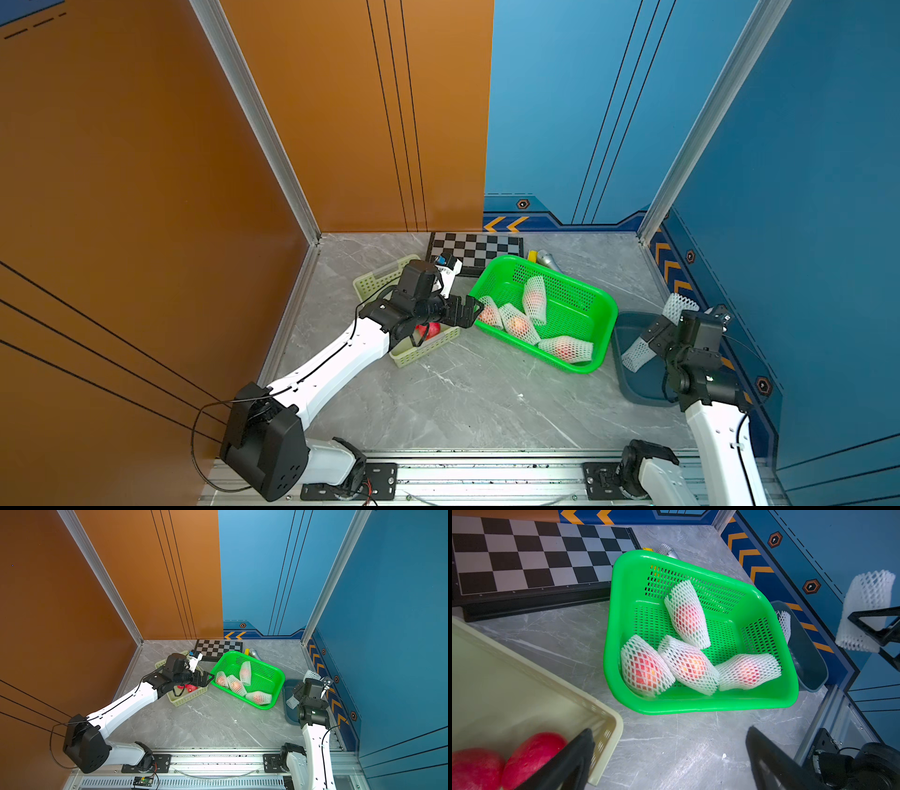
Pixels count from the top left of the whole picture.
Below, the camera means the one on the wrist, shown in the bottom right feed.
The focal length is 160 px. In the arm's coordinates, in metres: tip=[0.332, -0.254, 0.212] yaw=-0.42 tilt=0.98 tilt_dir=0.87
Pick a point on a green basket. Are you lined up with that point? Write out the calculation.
Green basket: pixel (694, 705)
Going straight down, the gripper lands at: (625, 732)
Error right in the image ≈ 0.073 m
Error up in the image ≈ 0.032 m
Image right, in the arm's axes = (cos(yaw), sin(yaw)) = (cos(-0.42), sin(-0.42)) = (0.913, -0.408)
Image up, in the arm's axes = (-sin(yaw), cos(yaw)) = (0.408, 0.913)
Move = error right · image right + error up · image up = 0.073 · (0.913, -0.408) + 0.032 · (0.408, 0.913) = (0.080, -0.001) m
New position = tip + move = (0.332, -0.254) + (0.080, -0.001) = (0.412, -0.255) m
Distance to move = √(0.080² + (-0.001)²) = 0.080 m
Lined up (within 0.02 m)? 0.080 ≥ 0.02, so no
